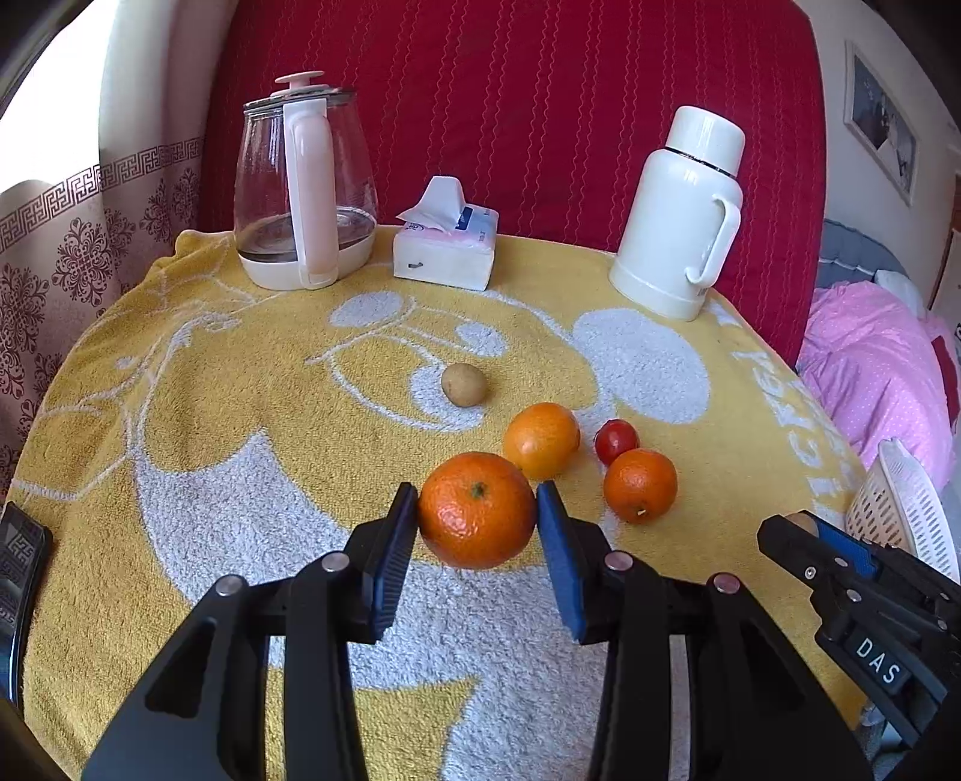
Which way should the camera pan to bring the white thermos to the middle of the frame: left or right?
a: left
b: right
b
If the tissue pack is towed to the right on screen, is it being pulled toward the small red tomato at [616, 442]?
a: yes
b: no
a
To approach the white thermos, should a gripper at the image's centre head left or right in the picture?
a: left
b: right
b
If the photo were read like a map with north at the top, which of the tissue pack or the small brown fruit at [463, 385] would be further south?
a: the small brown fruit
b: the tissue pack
a
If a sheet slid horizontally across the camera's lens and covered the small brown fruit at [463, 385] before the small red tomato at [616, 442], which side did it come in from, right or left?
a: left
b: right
a
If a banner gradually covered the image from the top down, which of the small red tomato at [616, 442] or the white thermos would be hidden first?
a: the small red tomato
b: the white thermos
b
